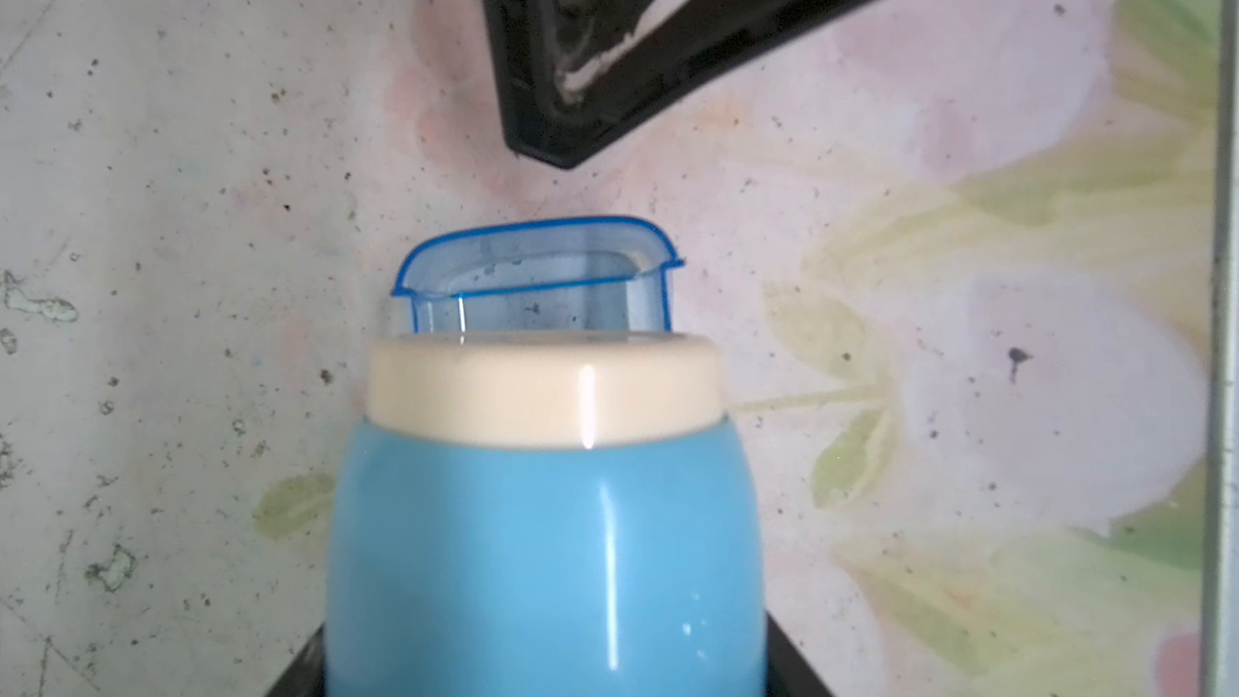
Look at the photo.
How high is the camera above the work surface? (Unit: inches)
5.5 inches.
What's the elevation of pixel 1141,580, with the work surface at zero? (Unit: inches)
0.0 inches.
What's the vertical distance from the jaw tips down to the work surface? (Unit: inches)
1.7 inches.
